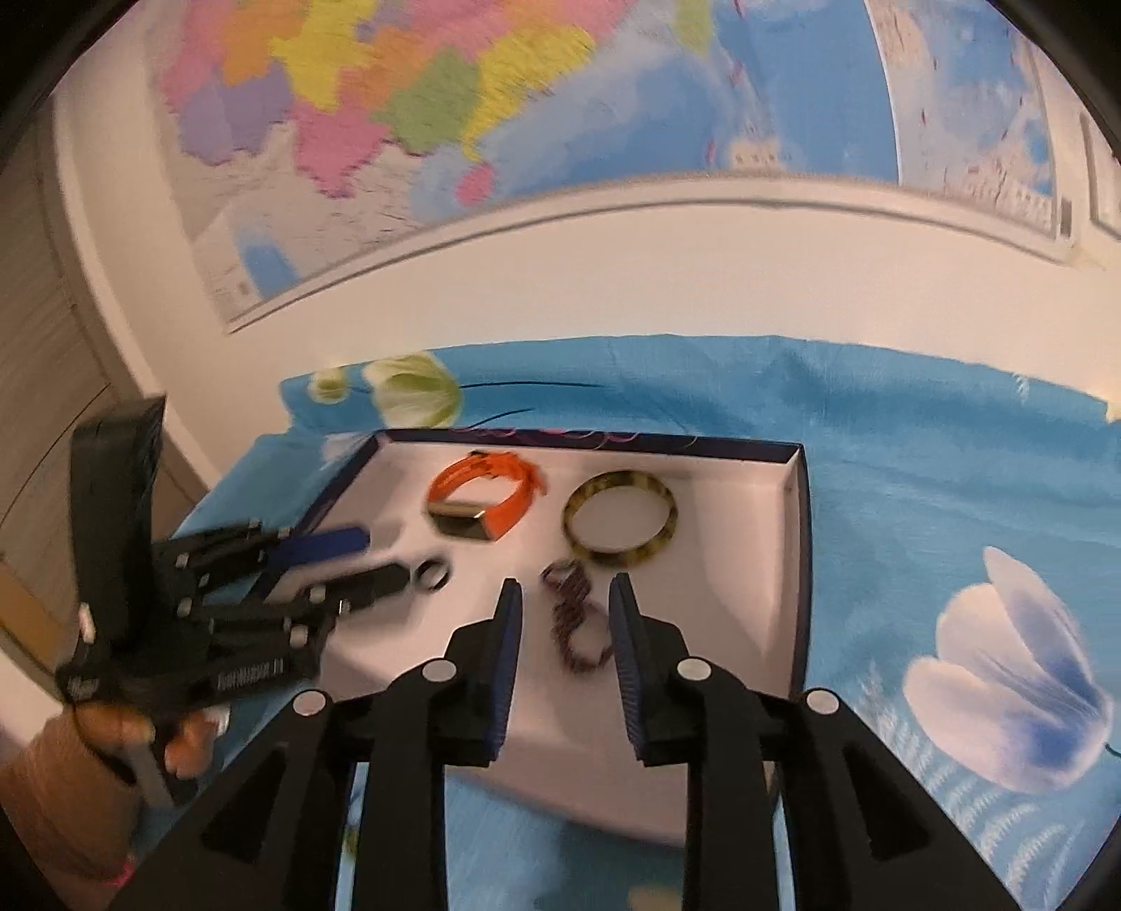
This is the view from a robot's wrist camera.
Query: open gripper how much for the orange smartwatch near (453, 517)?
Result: 6.5 cm
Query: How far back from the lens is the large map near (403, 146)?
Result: 23.1 cm
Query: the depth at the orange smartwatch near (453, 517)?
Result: 23.5 cm
